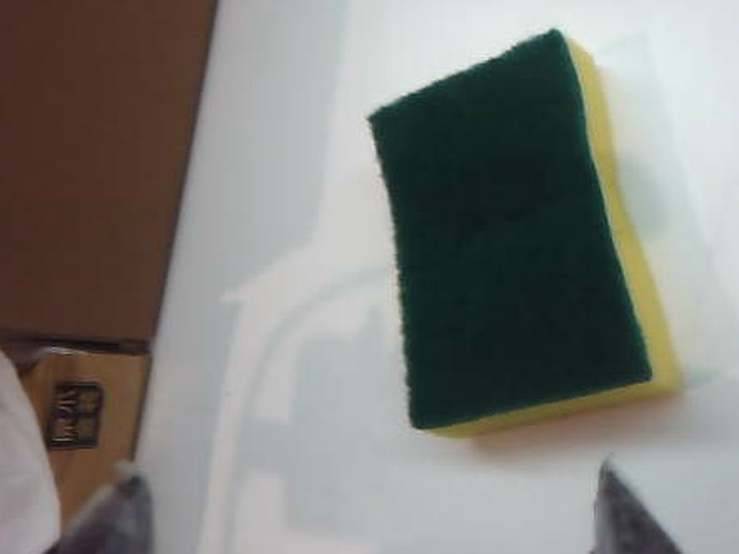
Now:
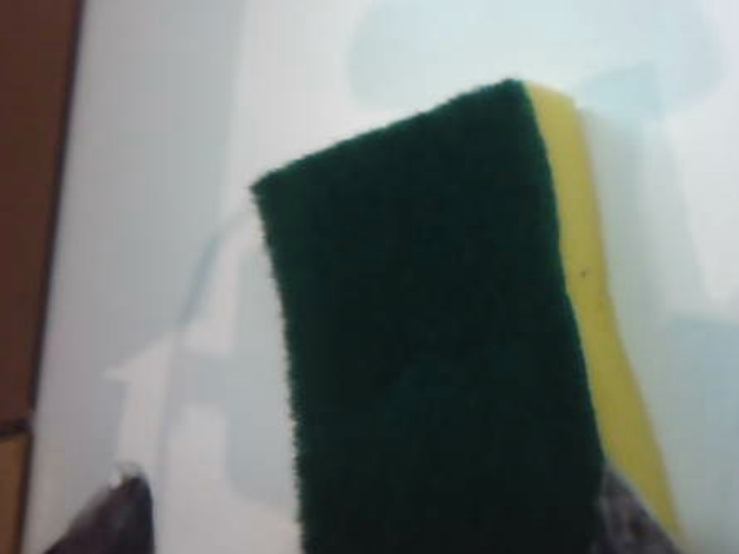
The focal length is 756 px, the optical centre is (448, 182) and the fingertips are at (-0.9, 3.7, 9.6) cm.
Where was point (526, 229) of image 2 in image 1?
[564, 122]
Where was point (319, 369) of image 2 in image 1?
[417, 234]
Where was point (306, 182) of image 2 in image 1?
[409, 109]
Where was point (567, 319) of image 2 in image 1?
[593, 182]
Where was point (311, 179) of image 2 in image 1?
[413, 107]
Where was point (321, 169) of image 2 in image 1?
[419, 100]
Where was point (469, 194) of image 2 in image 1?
[525, 104]
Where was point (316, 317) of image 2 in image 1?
[415, 199]
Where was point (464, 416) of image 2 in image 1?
[522, 251]
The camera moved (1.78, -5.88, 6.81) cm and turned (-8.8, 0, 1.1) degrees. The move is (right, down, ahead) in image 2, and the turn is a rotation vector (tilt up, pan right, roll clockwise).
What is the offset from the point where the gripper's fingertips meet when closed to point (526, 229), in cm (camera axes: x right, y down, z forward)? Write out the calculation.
Match in image 1: (564, 122)
Lens distortion: small
With the camera's turn undone = (564, 122) rotated by (8.8, 0, -1.1) degrees = (565, 0)
Parallax in y = 0 − 229 = -229 px
Pixels from centre = 0 − 182 = -182 px
Depth = (focal length × move down − pixels from centre × move ahead) ÷ parallax = (756 × (-5.88) − (-182) × 6.81) ÷ (-229) = (-4445.28 − (-1239.42)) ÷ (-229) = -3205.86 ÷ (-229) = 14.0 cm
Right of the camera = (x − centre x) × depth ÷ focal length = (526 − 448) × 14.0 ÷ 756 = 1.4 cm
Down from the camera = (y − centre y) × depth ÷ focal length = (229 − 182) × 14.0 ÷ 756 = 0.9 cm
From the fingertips = (right, down, depth) − fingertips = (1.4, 0.9, 14.0) − (-0.9, 3.7, 9.6) = (2.3, -2.8, 4.4) cm
Between the fingers? no
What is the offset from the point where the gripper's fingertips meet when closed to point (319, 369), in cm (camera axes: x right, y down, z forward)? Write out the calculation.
Match in image 1: (417, 234)
Lens distortion: small
With the camera's turn undone = (417, 234) rotated by (8.8, 0, -1.1) degrees = (417, 118)
Parallax in y = 118 − 369 = -251 px
Pixels from centre = 118 − 182 = -64 px
Depth = (focal length × move down − pixels from centre × move ahead) ÷ parallax = (756 × (-5.88) − (-64) × 6.81) ÷ (-251) = (-4445.28 − (-435.84)) ÷ (-251) = -4009.44 ÷ (-251) = 16.0 cm
Right of the camera = (x − centre x) × depth ÷ focal length = (319 − 448) × 16.0 ÷ 756 = -2.7 cm
Down from the camera = (y − centre y) × depth ÷ focal length = (369 − 182) × 16.0 ÷ 756 = 4.0 cm
From the fingertips = (right, down, depth) − fingertips = (-2.7, 4.0, 16.0) − (-0.9, 3.7, 9.6) = (-1.8, 0.3, 6.4) cm
Between the fingers? no
